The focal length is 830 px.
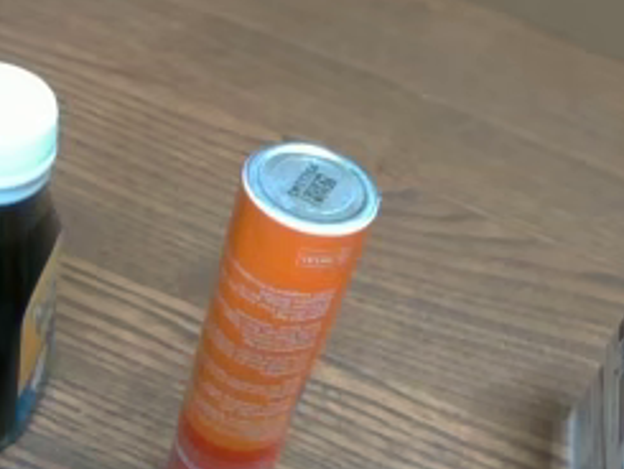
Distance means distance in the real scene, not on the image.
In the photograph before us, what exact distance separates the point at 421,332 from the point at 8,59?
228 mm

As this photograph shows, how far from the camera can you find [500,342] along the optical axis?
342 millimetres

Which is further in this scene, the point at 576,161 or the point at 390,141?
the point at 576,161

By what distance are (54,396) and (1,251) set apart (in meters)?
0.09

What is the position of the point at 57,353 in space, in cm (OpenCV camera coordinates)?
(-8.3, 3.9, 28.8)

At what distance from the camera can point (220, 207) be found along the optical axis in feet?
1.19

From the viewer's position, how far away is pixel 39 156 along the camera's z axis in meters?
0.20

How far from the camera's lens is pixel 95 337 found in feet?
0.97

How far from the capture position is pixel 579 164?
46.6 cm

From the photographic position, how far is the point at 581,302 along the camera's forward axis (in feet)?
1.23

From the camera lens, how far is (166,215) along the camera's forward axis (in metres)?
0.35

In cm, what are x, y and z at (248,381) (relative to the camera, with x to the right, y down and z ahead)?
(-1.3, 3.2, 18.5)

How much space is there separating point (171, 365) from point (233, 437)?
100 mm

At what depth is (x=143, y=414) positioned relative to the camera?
0.28m

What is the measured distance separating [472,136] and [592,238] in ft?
0.30

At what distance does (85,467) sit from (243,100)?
0.714 ft

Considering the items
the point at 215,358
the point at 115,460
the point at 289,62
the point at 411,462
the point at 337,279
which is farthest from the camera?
the point at 289,62

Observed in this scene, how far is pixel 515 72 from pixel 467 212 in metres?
0.17

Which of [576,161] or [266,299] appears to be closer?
[266,299]

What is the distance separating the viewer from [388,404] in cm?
30.4

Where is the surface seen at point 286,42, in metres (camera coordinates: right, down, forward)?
(-0.013, -0.110, 0.481)

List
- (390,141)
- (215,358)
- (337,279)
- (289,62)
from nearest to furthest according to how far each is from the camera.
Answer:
(337,279)
(215,358)
(390,141)
(289,62)
